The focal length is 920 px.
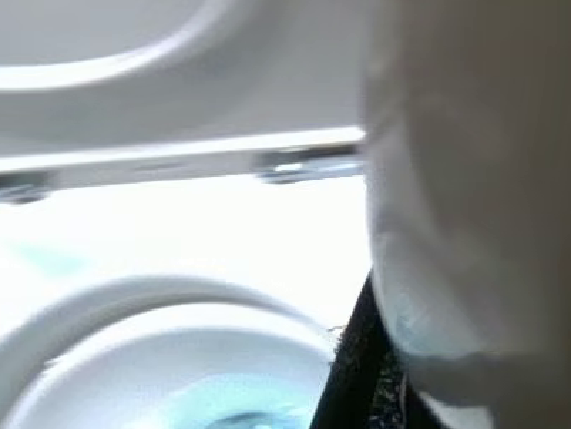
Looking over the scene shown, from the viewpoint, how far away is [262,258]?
19.17 inches

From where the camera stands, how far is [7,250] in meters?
0.52

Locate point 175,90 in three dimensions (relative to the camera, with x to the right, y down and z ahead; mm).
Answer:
(-46, -53, 418)

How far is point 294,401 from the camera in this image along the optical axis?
1.977 feet

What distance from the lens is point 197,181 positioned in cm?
50.5

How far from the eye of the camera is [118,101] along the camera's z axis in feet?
1.40

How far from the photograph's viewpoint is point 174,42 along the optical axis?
381 millimetres

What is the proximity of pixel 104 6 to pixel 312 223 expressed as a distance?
0.515 feet

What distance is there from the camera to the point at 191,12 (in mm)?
377

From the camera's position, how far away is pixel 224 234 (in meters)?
0.49

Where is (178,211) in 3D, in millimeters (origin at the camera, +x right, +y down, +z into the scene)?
(-55, -1, 504)

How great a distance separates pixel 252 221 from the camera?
49.3 cm

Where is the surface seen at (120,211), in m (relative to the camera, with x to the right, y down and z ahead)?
(-0.086, 0.000, 0.511)
